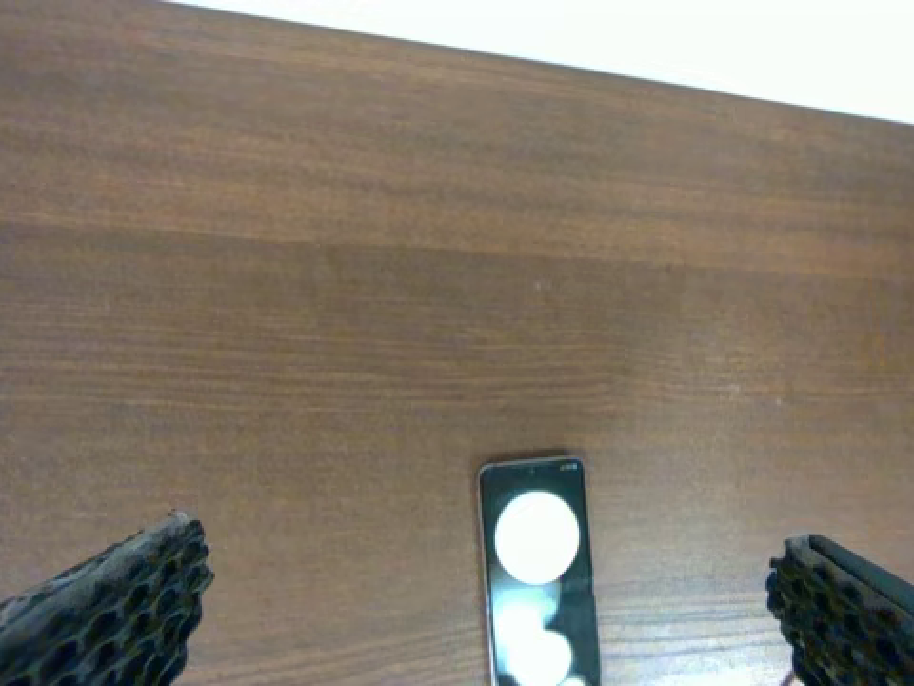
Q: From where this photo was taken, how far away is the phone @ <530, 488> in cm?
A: 39.5 centimeters.
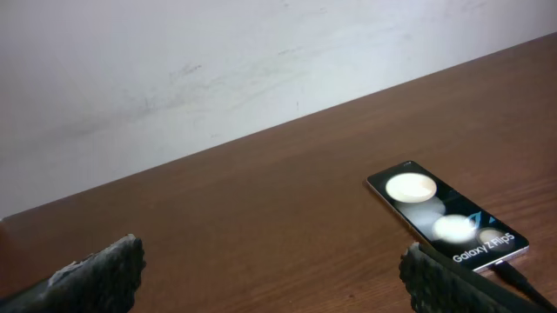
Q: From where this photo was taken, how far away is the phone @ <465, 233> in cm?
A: 27.1 centimeters.
